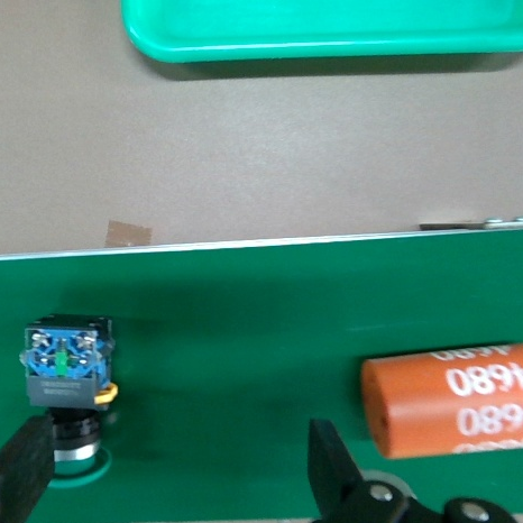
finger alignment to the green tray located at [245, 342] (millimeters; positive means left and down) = -27, -17
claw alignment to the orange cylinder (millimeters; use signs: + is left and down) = -130, -1
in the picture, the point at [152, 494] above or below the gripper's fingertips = below
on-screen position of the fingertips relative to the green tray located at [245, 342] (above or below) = below
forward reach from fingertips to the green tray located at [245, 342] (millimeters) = 58
